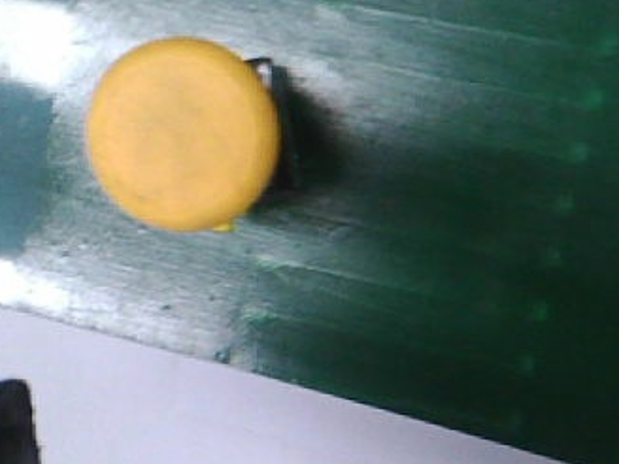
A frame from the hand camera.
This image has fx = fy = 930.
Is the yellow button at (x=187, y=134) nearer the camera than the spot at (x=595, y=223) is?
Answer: Yes.
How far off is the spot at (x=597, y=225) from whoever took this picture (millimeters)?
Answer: 246 mm.
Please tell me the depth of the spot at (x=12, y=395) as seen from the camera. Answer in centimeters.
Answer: 10.9 cm.
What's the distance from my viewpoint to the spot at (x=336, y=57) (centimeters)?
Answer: 24.7 cm.
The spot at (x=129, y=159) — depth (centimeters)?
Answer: 17.9 cm.
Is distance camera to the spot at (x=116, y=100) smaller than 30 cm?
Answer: Yes.
